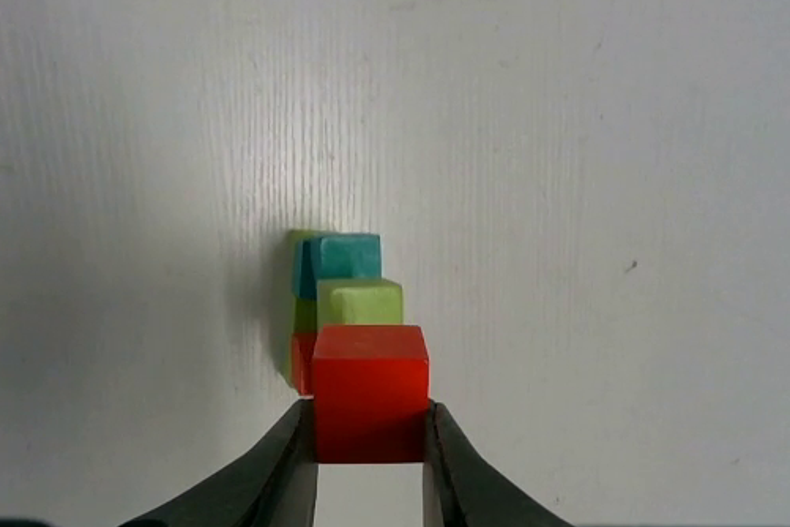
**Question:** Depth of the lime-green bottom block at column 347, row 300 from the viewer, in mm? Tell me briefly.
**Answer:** About 193 mm.

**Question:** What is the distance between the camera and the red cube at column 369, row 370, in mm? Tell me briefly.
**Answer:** It's about 133 mm away.

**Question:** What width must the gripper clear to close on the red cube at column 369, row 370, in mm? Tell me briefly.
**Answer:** I'd put it at 25 mm.

